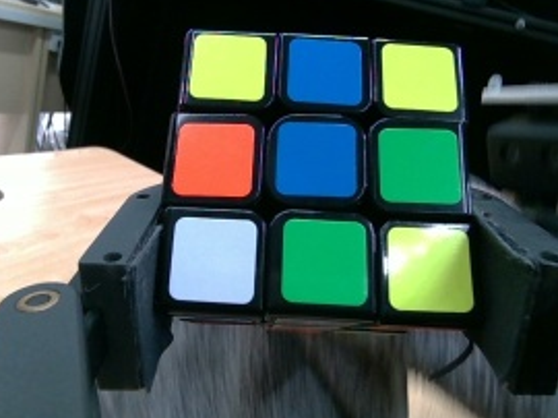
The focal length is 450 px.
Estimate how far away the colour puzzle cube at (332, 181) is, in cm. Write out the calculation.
Actual span: about 6.0 cm
Opposite edges: (165, 174), (466, 188)
Span in pixels = sqrt((466 - 165)^2 + (188 - 174)^2) = 301 px
Distance from the camera = focal length * actual span / span in pixels = 450 * 6.0 / 301 = 9.0 cm
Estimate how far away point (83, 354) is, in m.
0.061
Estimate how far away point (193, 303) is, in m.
0.084
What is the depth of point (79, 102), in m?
1.488
